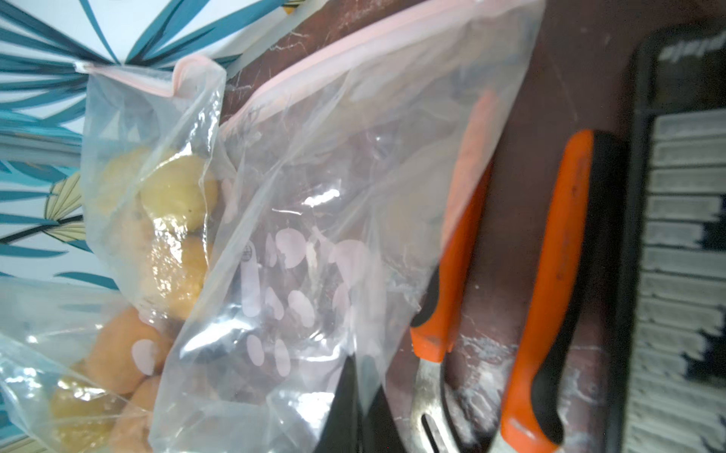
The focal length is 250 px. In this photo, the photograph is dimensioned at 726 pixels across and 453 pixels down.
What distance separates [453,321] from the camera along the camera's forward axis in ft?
0.368

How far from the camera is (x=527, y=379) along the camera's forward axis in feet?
0.300

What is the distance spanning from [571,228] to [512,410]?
0.065 metres

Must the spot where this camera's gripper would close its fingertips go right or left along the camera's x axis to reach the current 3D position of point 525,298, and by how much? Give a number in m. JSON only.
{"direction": "right", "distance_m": 0.069}

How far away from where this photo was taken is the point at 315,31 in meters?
0.176

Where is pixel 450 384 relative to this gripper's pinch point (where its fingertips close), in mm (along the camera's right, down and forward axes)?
(44, 21, 26)

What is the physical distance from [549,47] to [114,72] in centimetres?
35.2

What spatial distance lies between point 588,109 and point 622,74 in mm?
13

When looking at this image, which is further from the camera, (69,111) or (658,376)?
(69,111)

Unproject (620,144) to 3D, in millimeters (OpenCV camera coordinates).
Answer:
(82, -23, 79)

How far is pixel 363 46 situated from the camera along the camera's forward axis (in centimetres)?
14.5

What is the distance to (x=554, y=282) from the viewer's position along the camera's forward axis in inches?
3.30

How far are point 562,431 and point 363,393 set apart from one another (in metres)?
0.076

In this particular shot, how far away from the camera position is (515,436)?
0.303ft

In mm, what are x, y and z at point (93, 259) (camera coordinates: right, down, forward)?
(-496, 63, 480)

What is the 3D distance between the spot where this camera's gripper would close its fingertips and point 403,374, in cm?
5.8

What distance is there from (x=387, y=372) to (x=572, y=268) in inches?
4.12

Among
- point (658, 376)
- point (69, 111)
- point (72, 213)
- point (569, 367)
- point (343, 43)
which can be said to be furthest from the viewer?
point (72, 213)

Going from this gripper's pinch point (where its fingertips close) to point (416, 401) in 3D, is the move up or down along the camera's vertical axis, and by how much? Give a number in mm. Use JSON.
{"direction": "down", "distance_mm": 28}

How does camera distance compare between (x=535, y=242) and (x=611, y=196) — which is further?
(x=535, y=242)

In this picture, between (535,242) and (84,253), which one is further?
(84,253)

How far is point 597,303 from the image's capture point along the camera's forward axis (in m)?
0.093

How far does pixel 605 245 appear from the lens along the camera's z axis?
8.8cm

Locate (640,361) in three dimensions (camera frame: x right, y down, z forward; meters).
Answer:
(0.085, 0.039, 0.076)

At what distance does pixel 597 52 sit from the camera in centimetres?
9.2

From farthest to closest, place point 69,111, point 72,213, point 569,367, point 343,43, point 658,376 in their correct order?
point 72,213 > point 69,111 > point 343,43 > point 569,367 > point 658,376

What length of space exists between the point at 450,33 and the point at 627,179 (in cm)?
9.0
